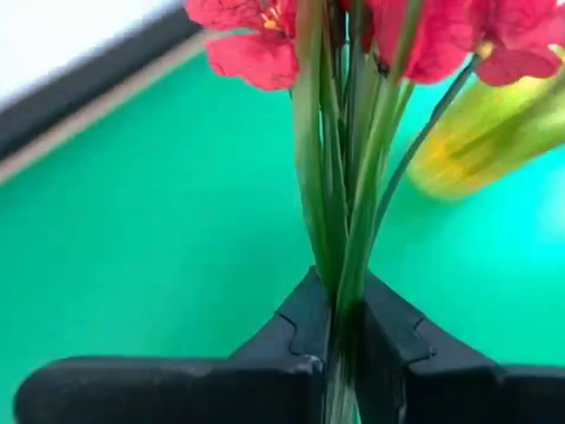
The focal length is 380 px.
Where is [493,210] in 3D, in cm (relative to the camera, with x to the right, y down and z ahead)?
(15.6, -0.1, 27.4)

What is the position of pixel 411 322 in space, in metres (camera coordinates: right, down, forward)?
(0.024, 0.020, 0.069)

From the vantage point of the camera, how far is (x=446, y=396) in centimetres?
4.1

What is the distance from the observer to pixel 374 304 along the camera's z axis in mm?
76

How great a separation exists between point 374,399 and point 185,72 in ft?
0.81

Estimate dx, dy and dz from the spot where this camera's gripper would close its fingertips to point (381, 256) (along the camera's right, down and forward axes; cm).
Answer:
(5.1, 0.9, 14.0)

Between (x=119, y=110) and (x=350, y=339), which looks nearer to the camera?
(x=350, y=339)

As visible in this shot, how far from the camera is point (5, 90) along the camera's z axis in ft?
0.77

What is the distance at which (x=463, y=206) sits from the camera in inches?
10.61

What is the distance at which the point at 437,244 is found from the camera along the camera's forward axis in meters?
0.26

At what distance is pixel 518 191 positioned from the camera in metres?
0.28

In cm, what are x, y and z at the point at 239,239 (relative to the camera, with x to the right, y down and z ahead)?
(-2.6, 1.7, 23.5)

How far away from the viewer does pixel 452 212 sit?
0.876 ft

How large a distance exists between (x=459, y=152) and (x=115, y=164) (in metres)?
0.21

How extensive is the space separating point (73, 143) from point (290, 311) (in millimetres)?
212

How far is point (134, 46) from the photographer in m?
0.25

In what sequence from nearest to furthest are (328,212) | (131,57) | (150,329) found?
1. (328,212)
2. (150,329)
3. (131,57)

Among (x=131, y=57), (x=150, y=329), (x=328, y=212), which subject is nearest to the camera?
(x=328, y=212)

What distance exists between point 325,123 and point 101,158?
0.19 m

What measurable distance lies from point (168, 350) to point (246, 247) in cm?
7.2

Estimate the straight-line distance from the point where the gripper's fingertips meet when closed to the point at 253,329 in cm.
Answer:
12.8

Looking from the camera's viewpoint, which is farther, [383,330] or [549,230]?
[549,230]

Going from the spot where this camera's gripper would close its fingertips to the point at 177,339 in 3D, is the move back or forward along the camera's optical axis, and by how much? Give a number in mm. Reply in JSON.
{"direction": "forward", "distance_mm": 104}

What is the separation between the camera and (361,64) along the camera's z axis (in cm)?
7.9

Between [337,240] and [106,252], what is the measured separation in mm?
173

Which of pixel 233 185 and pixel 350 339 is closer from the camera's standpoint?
pixel 350 339

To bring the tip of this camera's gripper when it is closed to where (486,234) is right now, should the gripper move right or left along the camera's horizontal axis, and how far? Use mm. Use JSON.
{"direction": "right", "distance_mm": 133}
